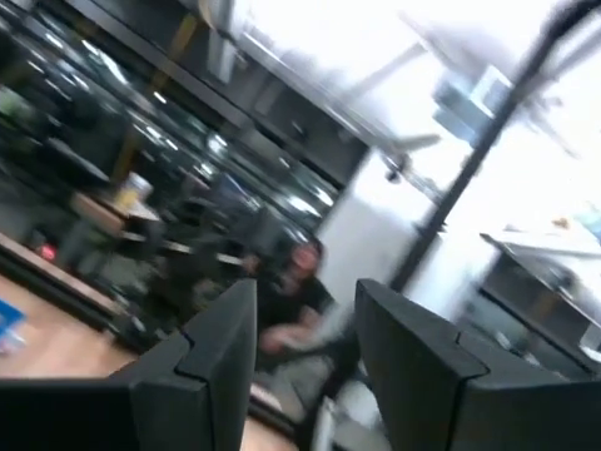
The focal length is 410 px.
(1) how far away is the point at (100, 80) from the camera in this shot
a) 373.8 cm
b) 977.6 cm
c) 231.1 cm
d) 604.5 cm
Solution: a
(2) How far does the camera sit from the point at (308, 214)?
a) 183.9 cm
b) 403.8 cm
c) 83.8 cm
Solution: b
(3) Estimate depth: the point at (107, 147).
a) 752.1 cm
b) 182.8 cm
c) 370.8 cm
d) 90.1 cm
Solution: c
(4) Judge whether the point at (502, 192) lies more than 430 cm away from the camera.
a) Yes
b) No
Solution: b
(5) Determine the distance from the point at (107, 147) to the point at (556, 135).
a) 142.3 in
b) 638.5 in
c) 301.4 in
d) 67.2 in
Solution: a
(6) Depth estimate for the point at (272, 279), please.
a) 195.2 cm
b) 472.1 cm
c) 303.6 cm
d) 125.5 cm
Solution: a
